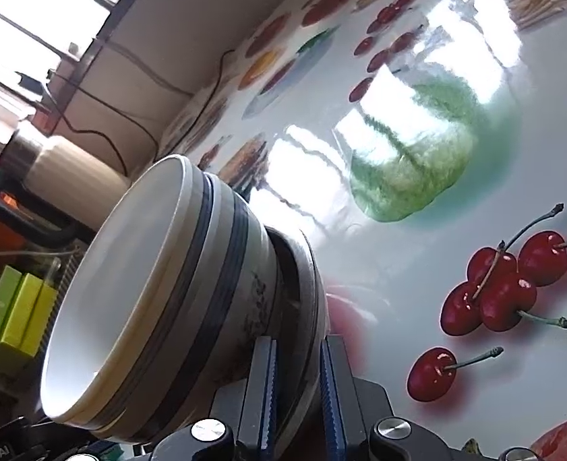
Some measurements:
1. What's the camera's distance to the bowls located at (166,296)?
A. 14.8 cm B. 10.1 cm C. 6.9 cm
B. 10.1 cm
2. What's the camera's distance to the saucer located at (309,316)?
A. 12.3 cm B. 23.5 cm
A. 12.3 cm
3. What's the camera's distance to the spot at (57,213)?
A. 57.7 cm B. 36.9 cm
A. 57.7 cm
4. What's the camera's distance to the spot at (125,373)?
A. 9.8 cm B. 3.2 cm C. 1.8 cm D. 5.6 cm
A. 9.8 cm
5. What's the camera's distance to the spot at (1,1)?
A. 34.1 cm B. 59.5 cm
B. 59.5 cm
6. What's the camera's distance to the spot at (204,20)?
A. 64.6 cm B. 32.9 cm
A. 64.6 cm
